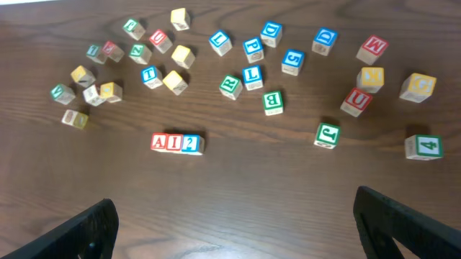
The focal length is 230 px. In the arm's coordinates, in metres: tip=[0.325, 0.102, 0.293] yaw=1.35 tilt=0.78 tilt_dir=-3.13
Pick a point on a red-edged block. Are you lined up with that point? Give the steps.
Red-edged block: pixel (375, 45)
Where the gripper would land if lowered vertically: (270, 209)
Error right in the image ~ 0.183 m
Error up in the image ~ 0.250 m
Image right, in the arm's axes = (cos(yaw), sin(yaw)) = (cos(1.35), sin(1.35)) = (0.219, 0.976)
Image up, in the arm's axes = (-sin(yaw), cos(yaw)) = (-0.976, 0.219)
Move = error right * image right + error up * image up = 0.183 * (0.219, 0.976) + 0.250 * (-0.976, 0.219) = (-0.204, 0.233) m
New position = tip + move = (0.325, 0.102) + (-0.204, 0.233) = (0.121, 0.335) m
Length of the move = sqrt((-0.204)**2 + 0.233**2) = 0.310 m
Lined up (within 0.02 m)? 0.310 >= 0.02, so no
